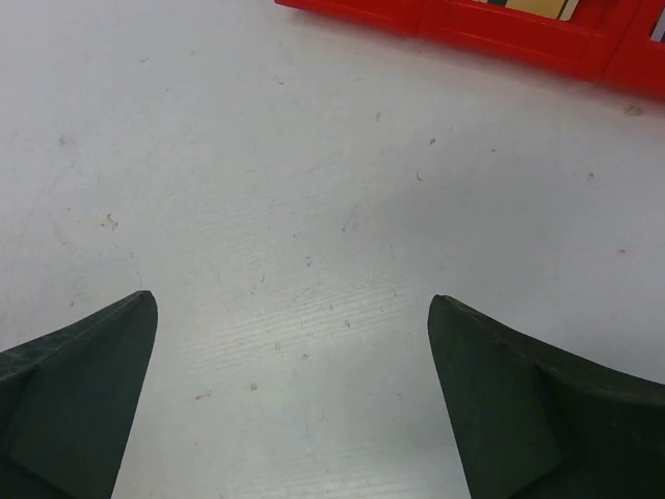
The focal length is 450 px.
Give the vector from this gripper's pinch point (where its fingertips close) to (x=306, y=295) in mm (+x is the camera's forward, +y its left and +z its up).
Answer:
(180, 6, -16)

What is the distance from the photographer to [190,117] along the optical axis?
0.377 m

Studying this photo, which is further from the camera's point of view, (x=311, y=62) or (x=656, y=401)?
(x=311, y=62)

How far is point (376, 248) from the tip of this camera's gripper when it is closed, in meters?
0.185

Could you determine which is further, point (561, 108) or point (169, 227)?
point (169, 227)

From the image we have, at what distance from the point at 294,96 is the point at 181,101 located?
0.336 feet

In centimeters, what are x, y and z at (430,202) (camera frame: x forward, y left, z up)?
(32.8, -7.0, 3.4)

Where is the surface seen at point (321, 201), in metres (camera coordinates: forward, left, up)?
(0.342, 0.009, 0.037)

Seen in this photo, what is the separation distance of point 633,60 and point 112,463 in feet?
1.134

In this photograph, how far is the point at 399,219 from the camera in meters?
0.329

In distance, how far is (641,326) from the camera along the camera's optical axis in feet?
0.948

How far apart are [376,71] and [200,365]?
0.866ft

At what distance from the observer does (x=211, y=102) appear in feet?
1.237

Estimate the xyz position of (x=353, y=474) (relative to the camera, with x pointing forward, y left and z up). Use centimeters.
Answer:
(29.8, -1.4, -14.9)

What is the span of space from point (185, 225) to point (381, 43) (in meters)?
0.214

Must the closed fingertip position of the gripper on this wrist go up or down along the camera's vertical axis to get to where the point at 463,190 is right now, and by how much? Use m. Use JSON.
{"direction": "up", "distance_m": 0.059}

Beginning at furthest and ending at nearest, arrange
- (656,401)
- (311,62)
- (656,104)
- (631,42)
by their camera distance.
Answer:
(311,62) → (656,104) → (631,42) → (656,401)

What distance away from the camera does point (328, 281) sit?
0.328 meters

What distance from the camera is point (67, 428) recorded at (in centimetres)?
8.8

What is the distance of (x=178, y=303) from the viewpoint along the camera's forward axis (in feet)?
1.132

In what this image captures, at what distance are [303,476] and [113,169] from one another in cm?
29.2

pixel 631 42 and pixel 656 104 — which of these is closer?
pixel 631 42

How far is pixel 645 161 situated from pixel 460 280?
5.61 inches

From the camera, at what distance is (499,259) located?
312 millimetres

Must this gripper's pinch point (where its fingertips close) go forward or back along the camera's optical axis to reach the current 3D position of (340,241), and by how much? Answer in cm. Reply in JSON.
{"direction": "forward", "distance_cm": 18.4}

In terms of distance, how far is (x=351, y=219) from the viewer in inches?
13.18

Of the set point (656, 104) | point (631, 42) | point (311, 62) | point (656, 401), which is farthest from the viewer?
point (311, 62)
